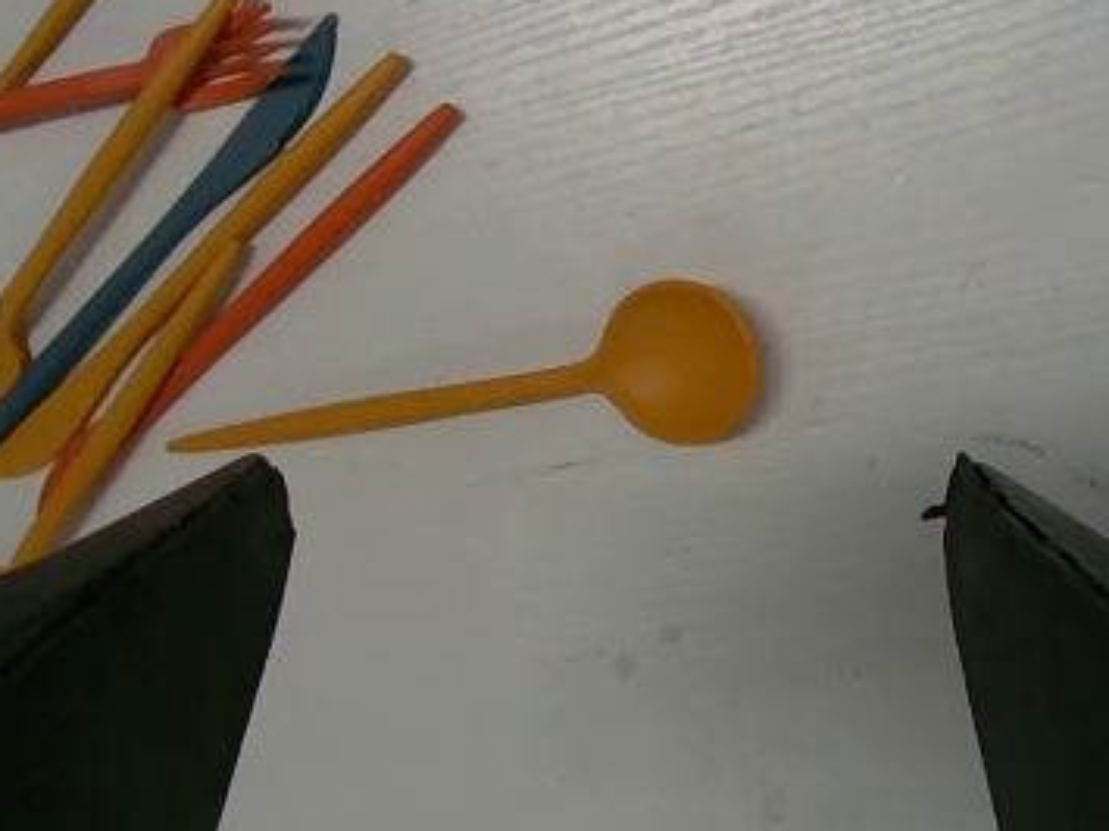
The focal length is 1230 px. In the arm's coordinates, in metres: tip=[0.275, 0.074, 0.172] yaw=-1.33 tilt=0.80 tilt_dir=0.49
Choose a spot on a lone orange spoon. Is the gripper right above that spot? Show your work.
Lone orange spoon: at (682, 360)
Spot straight below the gripper: (804, 348)
Gap right in the picture ≈ -0.027 m
Gap up in the picture ≈ -0.003 m
Picture right, in the arm's axes = (cos(yaw), sin(yaw)) = (cos(-1.33), sin(-1.33)) = (0.238, -0.971)
Picture up, in the arm's axes = (-sin(yaw), cos(yaw)) = (0.971, 0.238)
Move = gap right × picture right + gap up × picture up = -0.027 × (0.238, -0.971) + (-0.003) × (0.971, 0.238) = (-0.009, 0.026) m
Target = tip + move = (0.275, 0.074) + (-0.009, 0.026) = (0.266, 0.100) m
Length of the move = √((-0.009)² + 0.026²) = 0.028 m
Lined up (within 0.02 m)? 0.028 ≥ 0.02, so no
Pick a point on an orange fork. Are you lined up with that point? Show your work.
Orange fork: at (76, 213)
Spot straight below the gripper: (804, 348)
Gap right in the picture ≈ -0.199 m
Gap up in the picture ≈ 0.031 m
Picture right, in the arm's axes = (cos(yaw), sin(yaw)) = (cos(-1.33), sin(-1.33)) = (0.238, -0.971)
Picture up, in the arm's axes = (-sin(yaw), cos(yaw)) = (0.971, 0.238)
Move = gap right × picture right + gap up × picture up = -0.199 × (0.238, -0.971) + 0.031 × (0.971, 0.238) = (-0.017, 0.201) m
Target = tip + move = (0.275, 0.074) + (-0.017, 0.201) = (0.258, 0.275) m
Length of the move = √((-0.017)² + 0.201²) = 0.202 m
Lined up (within 0.02 m)? 0.202 ≥ 0.02, so no
